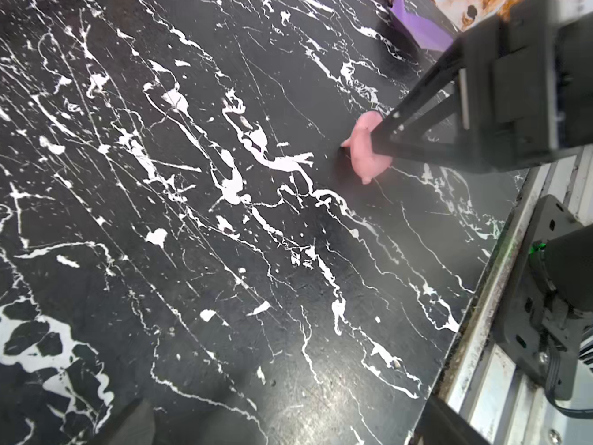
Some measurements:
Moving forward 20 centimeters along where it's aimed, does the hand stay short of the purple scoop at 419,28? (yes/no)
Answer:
yes
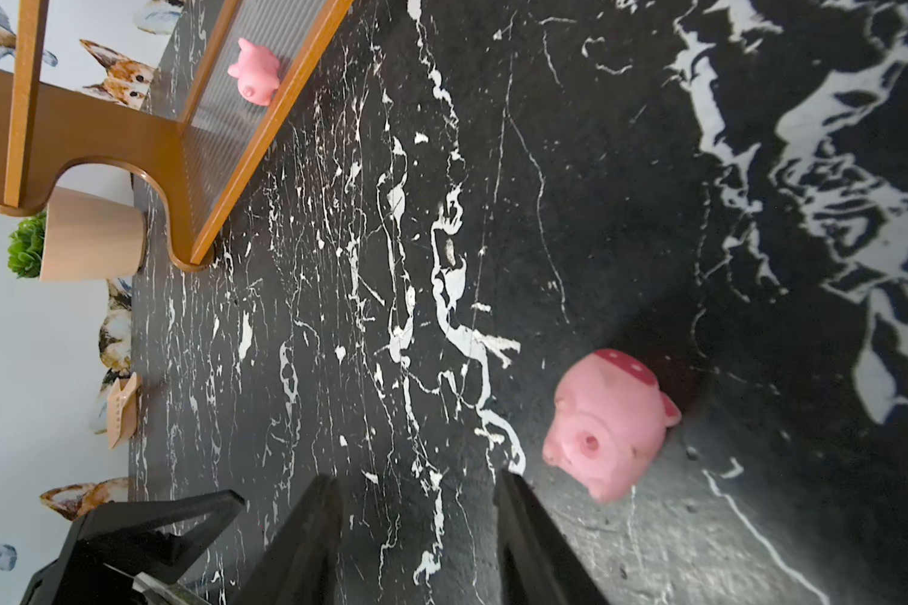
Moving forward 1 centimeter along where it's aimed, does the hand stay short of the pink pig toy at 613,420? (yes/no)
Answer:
yes
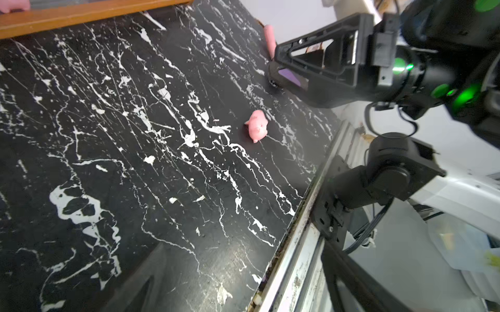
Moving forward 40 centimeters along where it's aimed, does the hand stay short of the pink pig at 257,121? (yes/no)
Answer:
no
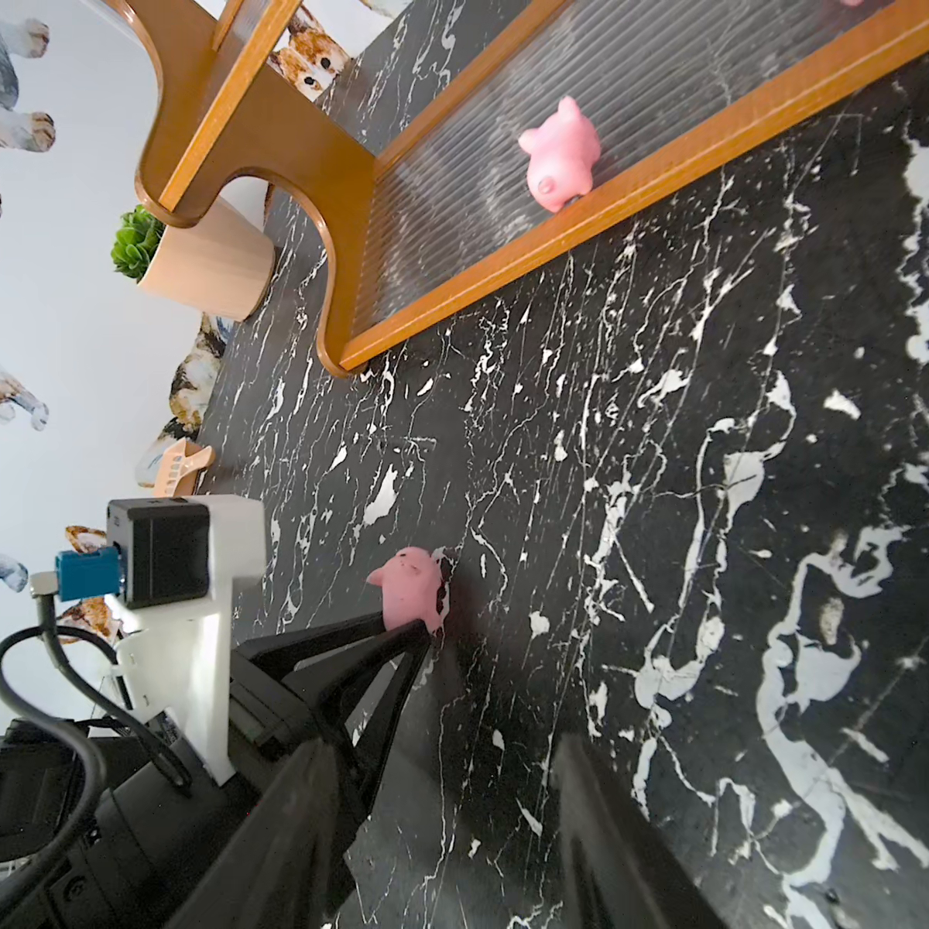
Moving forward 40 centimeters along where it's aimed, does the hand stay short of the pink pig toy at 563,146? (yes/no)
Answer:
no
